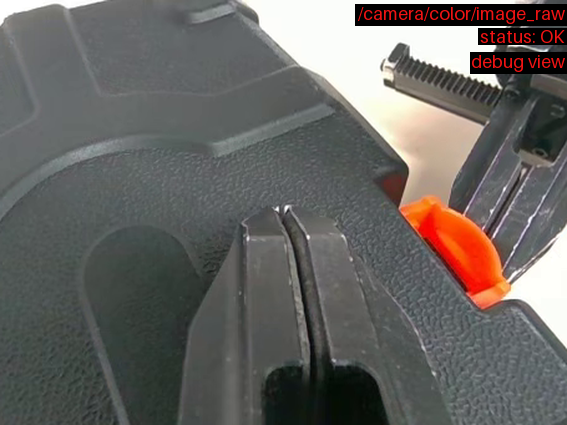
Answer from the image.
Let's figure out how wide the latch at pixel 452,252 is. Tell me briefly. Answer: I'd say 10 millimetres.
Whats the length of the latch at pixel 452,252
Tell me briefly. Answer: It's 27 millimetres long.
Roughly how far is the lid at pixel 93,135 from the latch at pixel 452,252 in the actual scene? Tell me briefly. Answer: I'd say 91 millimetres.
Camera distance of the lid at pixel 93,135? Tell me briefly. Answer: The lid at pixel 93,135 sits about 128 millimetres away.
